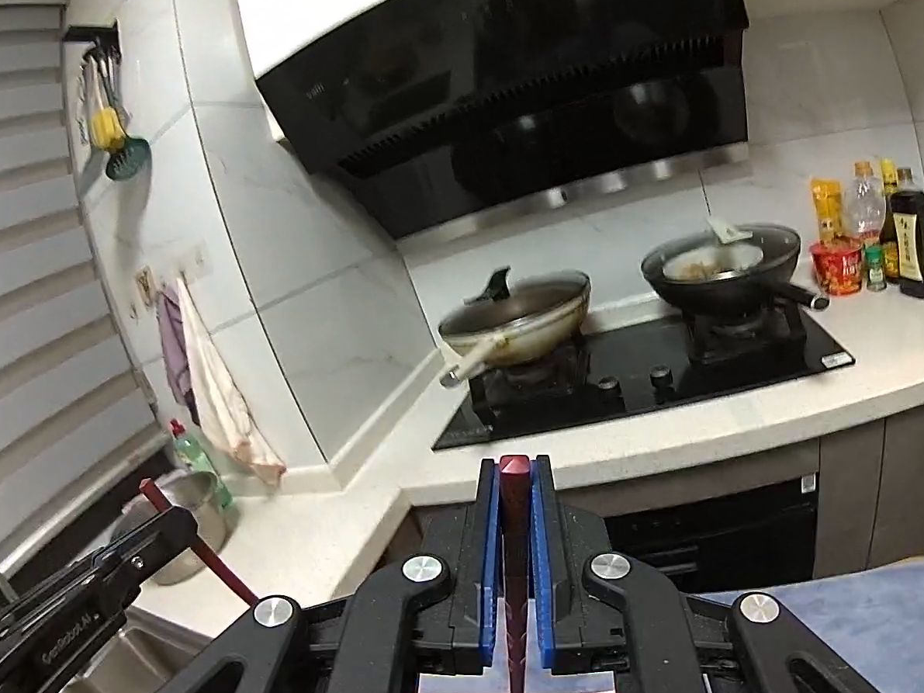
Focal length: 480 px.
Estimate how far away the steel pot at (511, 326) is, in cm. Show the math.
True size ~ 29.5 cm
Opposite edges: (443, 338), (589, 289)
Size in pixels = sqrt((589 - 443)**2 + (338 - 289)**2) = 154 px
Depth = focal length * true size / size in pixels = 480 * 29.5 / 154 = 91.9 cm
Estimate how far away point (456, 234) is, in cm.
115.8
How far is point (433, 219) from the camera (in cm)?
110.9
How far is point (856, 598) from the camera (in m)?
0.338
